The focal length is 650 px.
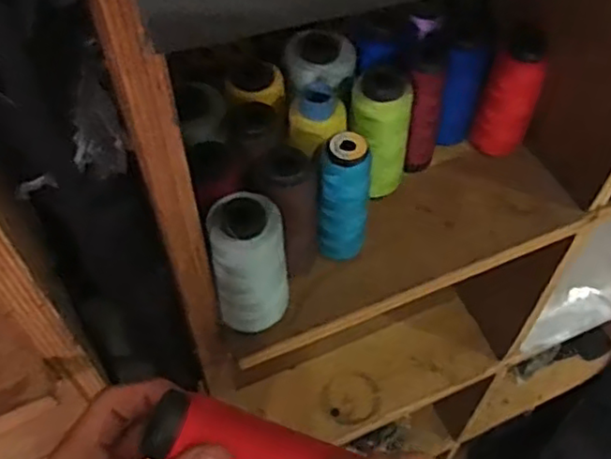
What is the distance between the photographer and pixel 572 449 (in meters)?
1.002

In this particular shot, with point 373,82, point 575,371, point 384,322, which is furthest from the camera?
point 575,371

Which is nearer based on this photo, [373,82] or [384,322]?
[373,82]

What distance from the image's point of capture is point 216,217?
40.5 centimetres

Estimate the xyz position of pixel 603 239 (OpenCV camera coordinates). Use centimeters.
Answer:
(39.2, 1.4, 84.6)

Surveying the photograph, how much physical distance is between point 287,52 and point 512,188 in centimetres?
22.5

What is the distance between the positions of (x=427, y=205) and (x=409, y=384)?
0.309 metres

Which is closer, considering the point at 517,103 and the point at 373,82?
the point at 373,82

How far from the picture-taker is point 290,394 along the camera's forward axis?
762mm

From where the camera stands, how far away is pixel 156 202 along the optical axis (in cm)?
35.6

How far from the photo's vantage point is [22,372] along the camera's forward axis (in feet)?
1.379

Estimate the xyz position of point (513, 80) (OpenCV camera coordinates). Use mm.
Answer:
(167, -120, 523)

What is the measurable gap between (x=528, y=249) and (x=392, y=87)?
19.2 cm

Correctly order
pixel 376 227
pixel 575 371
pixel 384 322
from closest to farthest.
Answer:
pixel 376 227
pixel 384 322
pixel 575 371

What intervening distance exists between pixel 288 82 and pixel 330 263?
143 millimetres

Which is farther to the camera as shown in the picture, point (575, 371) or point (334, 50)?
point (575, 371)

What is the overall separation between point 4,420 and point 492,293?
0.563 m

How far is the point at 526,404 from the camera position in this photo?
1.057 meters

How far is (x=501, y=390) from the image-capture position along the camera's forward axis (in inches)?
41.84

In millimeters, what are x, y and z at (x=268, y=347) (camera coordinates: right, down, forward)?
(-28, 89, 487)

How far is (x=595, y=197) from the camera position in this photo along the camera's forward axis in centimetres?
53.7

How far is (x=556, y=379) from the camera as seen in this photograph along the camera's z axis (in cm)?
108.1

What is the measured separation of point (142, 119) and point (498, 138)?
361mm
